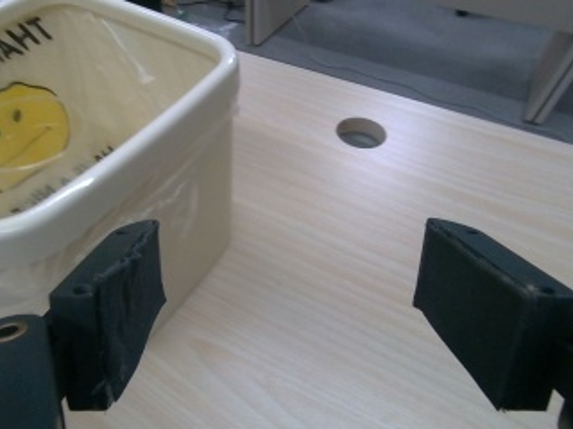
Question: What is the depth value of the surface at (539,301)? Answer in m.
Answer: About 0.067m.

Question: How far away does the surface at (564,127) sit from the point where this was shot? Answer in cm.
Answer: 147.5cm.

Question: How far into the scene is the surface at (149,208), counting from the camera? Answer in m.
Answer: Around 0.169m.

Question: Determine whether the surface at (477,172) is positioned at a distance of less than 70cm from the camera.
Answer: yes

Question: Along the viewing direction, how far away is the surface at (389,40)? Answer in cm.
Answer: Somewhere near 183.2cm.

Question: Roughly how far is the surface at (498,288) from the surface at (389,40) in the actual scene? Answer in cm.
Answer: Close to 198.6cm.

